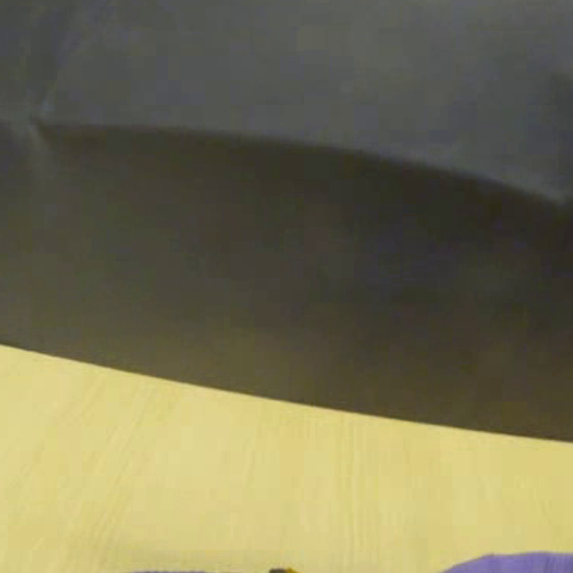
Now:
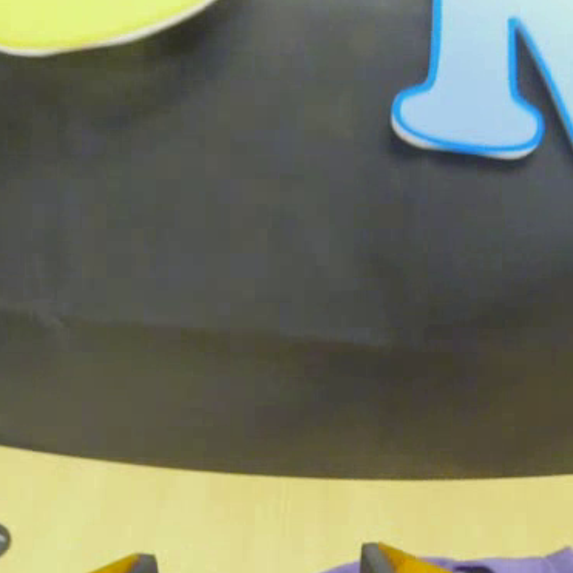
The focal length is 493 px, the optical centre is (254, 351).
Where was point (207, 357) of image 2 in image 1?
[264, 206]
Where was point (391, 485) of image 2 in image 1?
[487, 445]
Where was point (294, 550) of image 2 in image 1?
[357, 533]
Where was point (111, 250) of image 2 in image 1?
[144, 33]
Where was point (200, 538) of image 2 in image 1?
[207, 500]
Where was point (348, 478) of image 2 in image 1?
[430, 428]
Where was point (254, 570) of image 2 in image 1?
[293, 563]
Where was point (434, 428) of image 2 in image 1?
[570, 366]
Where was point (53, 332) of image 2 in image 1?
[30, 163]
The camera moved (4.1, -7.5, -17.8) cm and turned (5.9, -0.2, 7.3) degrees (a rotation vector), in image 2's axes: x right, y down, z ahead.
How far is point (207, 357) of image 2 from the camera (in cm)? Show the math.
In image 1: (264, 206)
Lens distortion: too large to triangulate
Depth ~ 46.5 cm
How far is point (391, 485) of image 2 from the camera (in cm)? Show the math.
In image 1: (487, 445)
Lens distortion: too large to triangulate
Depth ~ 51.2 cm
